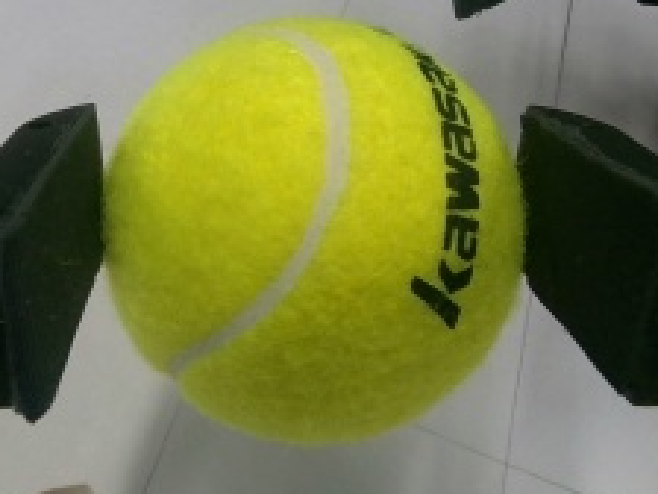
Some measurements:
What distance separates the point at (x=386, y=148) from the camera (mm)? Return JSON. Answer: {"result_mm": 69}
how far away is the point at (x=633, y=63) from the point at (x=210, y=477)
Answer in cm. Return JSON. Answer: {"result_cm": 24.9}
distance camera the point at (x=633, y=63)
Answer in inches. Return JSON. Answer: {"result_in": 11.4}
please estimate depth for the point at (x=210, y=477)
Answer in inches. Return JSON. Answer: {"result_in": 6.5}
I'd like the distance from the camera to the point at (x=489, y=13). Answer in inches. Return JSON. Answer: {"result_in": 10.9}
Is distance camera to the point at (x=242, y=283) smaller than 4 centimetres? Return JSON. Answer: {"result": false}
